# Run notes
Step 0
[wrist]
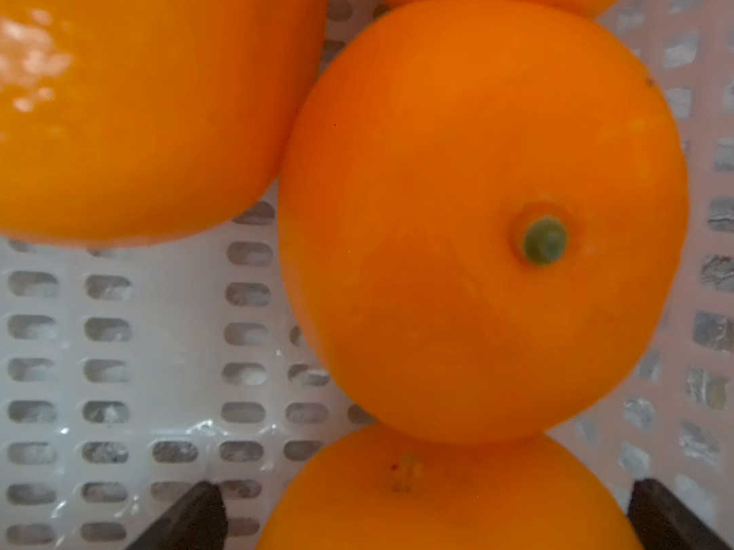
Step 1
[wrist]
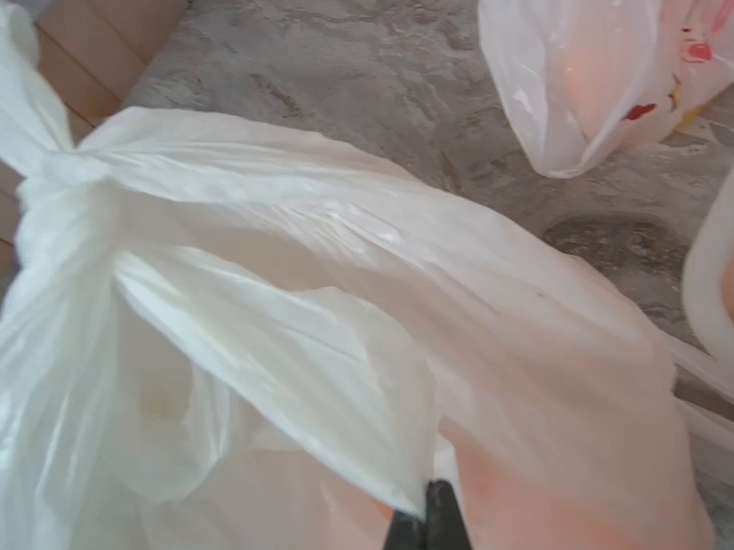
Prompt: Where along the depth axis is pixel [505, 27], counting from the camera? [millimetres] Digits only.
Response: 259

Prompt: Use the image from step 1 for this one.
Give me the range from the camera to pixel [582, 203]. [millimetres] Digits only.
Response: 319

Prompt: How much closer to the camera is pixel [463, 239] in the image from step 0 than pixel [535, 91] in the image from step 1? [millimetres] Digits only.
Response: 203

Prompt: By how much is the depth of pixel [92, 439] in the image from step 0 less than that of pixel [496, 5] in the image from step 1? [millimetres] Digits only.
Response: 132

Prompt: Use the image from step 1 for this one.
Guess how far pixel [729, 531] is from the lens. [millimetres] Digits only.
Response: 214

